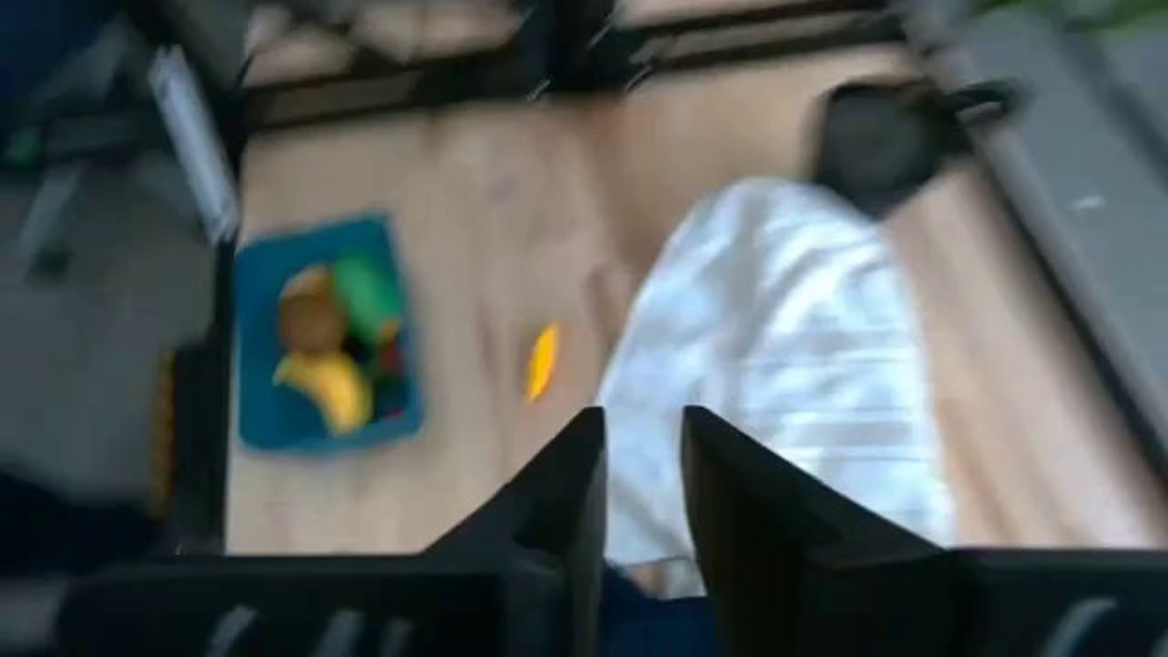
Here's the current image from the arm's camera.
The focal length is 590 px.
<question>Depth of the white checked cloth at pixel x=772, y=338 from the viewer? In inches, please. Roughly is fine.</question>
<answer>19 in</answer>
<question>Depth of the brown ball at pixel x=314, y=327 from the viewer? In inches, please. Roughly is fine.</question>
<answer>18 in</answer>
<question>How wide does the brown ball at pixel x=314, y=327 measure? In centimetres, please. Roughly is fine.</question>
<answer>5 cm</answer>
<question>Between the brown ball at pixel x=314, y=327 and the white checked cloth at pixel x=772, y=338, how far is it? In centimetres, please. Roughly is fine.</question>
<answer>37 cm</answer>
